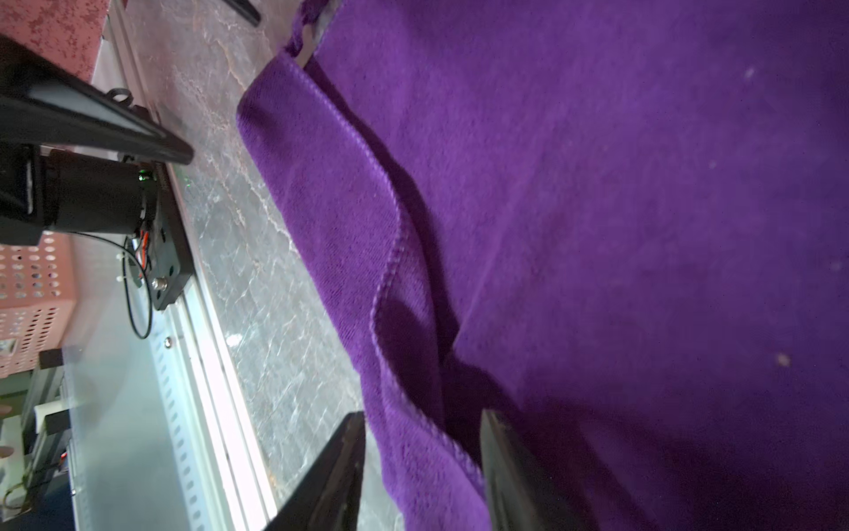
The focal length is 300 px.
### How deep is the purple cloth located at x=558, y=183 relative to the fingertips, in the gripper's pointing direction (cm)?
~4 cm.

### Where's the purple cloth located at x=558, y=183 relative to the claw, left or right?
Right.

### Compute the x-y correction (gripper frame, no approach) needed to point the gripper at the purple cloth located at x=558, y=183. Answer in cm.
Right: 5 cm, up: 7 cm.

